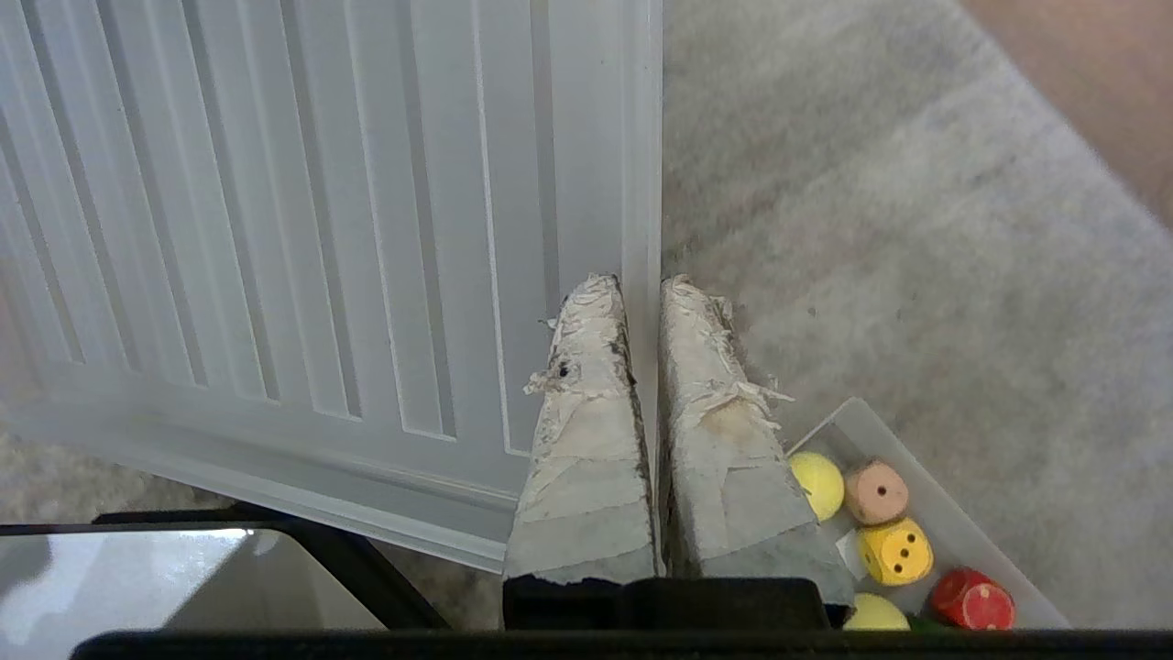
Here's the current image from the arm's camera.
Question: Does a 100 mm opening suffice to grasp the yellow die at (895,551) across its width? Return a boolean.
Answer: True

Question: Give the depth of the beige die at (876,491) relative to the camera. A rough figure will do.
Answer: 529 mm.

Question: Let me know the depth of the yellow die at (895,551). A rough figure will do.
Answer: 517 mm.

